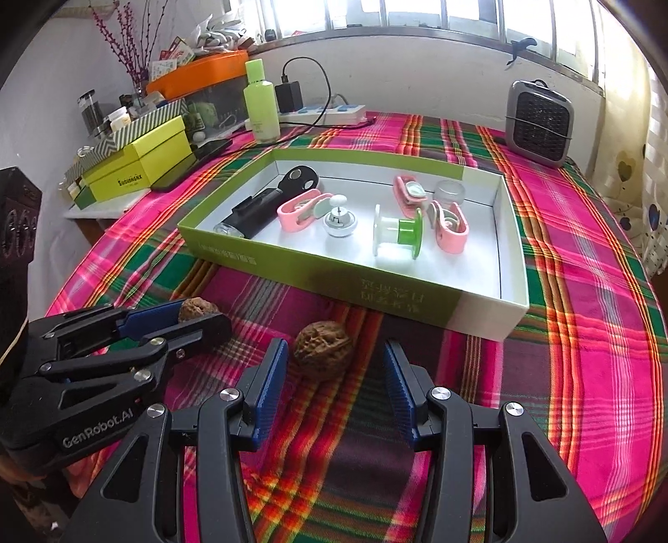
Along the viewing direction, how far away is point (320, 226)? 20.5 centimetres
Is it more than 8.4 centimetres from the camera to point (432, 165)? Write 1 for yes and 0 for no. 1
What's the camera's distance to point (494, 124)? 43.6 centimetres
